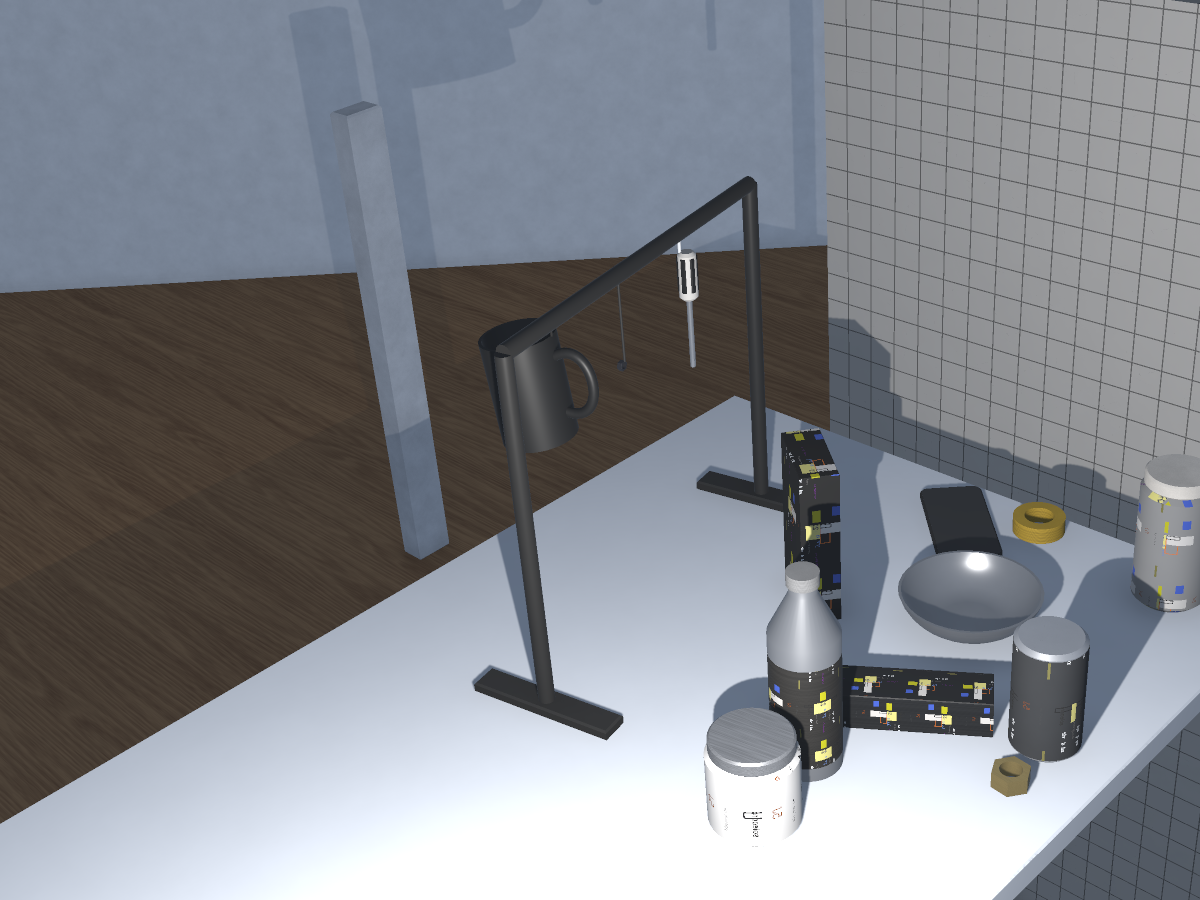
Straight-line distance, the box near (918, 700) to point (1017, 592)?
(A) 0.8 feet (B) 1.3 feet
A
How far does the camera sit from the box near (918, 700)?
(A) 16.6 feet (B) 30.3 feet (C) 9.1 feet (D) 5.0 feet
D
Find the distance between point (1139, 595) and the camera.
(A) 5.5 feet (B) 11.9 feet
A
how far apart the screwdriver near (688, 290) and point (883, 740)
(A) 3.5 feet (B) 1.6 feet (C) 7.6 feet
B
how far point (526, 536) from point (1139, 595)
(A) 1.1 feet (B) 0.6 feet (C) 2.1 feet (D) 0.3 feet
C
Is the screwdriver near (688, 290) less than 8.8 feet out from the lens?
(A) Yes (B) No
A
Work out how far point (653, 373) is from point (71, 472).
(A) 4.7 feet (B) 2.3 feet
A
